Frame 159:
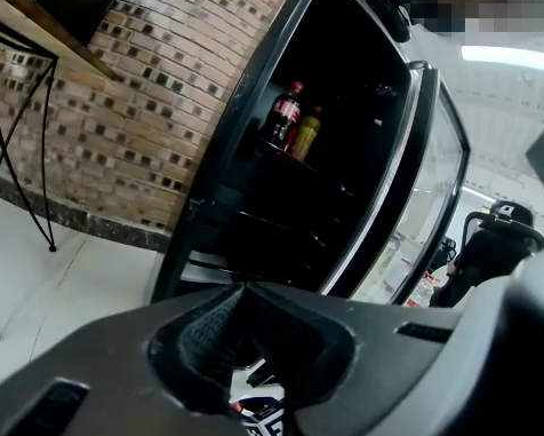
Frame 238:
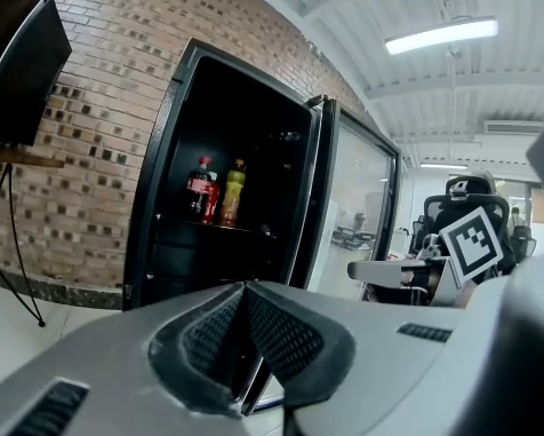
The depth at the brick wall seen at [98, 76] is 39.7 cm.
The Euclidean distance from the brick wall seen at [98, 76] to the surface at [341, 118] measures 109.2 cm.
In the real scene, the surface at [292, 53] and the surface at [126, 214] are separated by 182.0 cm, point to point.
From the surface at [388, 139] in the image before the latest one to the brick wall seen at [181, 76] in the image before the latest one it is 80.7 cm.
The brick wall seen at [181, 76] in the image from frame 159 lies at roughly 52.6 cm from the camera.
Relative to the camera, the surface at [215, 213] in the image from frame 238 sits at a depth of 57.8 cm.
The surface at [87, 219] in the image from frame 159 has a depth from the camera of 52.9 cm.
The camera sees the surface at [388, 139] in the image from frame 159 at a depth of 36.2 cm.
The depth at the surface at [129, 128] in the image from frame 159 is 51.1 cm.
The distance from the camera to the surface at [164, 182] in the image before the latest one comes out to 68.6 cm.
